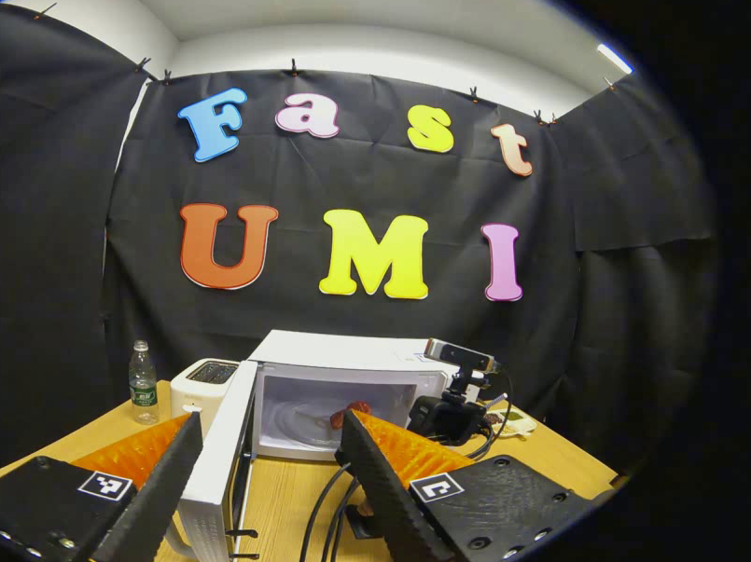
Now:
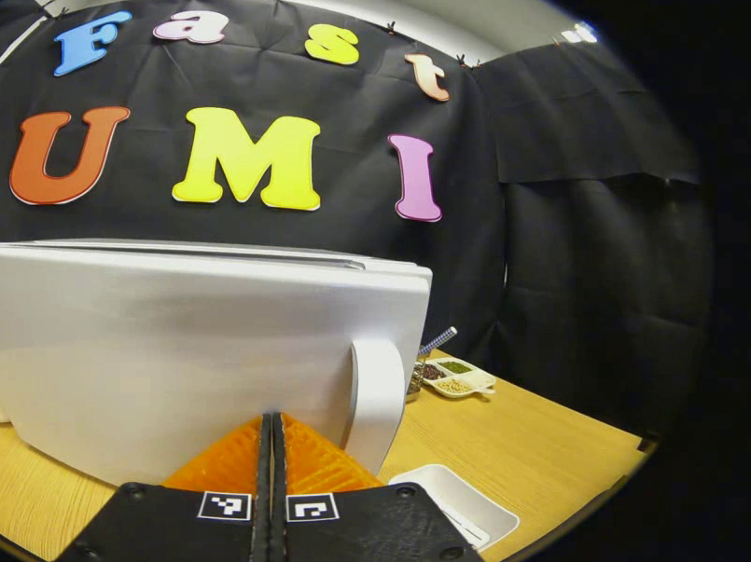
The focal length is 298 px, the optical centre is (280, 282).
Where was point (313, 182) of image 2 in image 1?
[423, 275]
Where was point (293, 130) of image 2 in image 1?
[407, 228]
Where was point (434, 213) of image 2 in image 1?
[516, 293]
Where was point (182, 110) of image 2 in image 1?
[319, 211]
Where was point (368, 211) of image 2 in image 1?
[464, 296]
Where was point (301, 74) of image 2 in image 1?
[409, 168]
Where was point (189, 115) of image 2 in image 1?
[326, 217]
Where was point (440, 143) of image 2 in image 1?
[525, 222]
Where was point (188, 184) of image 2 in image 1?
[331, 279]
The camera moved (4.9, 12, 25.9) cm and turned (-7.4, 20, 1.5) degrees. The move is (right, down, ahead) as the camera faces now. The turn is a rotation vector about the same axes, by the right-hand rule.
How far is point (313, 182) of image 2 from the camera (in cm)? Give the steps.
Same point in image 1: (423, 275)
Lens distortion: too large to triangulate
Estimated depth ≈ 68.3 cm
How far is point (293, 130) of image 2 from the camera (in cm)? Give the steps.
Same point in image 1: (407, 228)
Lens distortion: too large to triangulate
Estimated depth ≈ 65.7 cm
